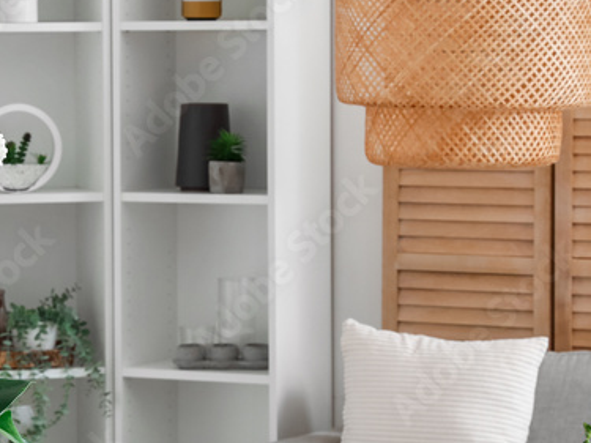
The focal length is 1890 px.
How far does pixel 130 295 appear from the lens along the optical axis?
15.1 feet

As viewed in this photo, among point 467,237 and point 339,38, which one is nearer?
point 339,38

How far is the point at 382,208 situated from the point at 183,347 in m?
0.63

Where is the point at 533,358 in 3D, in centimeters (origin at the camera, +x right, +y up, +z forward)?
(53, -31, 430)

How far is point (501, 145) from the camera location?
339 centimetres

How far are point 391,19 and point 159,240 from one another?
1573mm

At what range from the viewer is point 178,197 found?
4495 millimetres

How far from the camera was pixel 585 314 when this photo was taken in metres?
4.55

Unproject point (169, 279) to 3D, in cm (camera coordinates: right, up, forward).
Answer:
(-32, -15, 484)

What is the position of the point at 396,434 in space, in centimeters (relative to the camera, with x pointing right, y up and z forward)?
(23, -48, 428)

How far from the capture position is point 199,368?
4.55m

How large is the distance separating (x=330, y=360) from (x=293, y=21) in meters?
0.89

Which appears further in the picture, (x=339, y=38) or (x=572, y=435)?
(x=572, y=435)

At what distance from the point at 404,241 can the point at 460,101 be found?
4.65 ft

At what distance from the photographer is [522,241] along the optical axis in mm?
4591

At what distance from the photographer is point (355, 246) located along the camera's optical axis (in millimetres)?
4839

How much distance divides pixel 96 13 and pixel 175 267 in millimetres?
705

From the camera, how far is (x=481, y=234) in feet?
15.2

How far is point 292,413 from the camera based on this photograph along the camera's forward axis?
456 cm

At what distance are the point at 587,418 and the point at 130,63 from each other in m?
1.37
